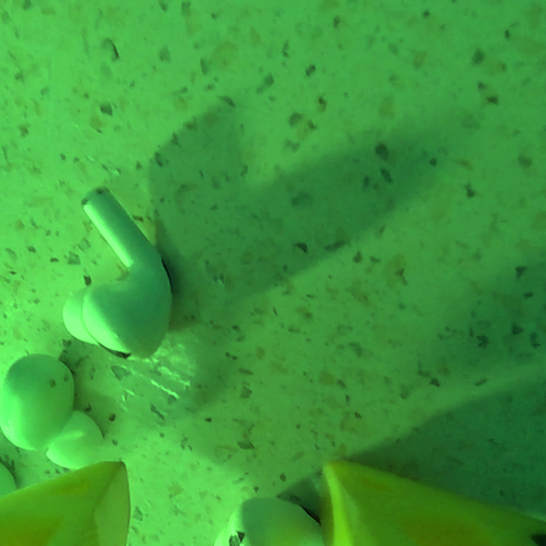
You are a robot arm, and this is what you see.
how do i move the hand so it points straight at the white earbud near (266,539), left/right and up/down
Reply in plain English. Move the gripper 0.8cm right and 0.6cm down.
